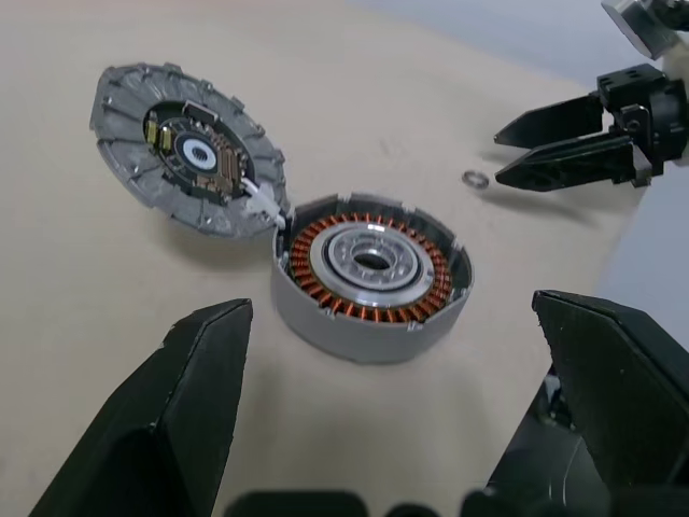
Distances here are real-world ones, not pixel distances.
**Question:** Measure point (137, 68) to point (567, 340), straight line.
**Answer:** 7.3 in.

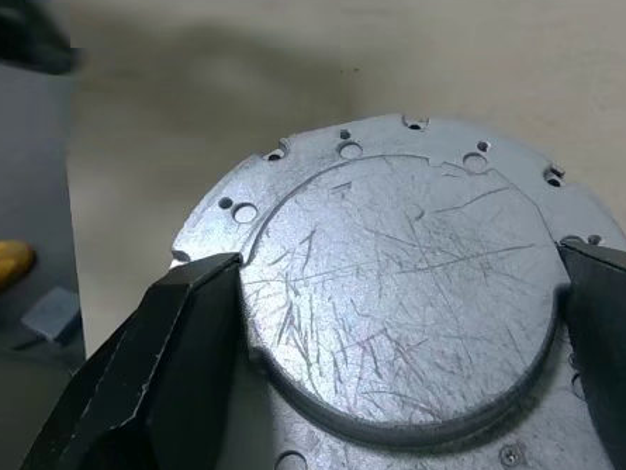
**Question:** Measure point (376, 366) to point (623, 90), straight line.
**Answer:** 5.2 in.

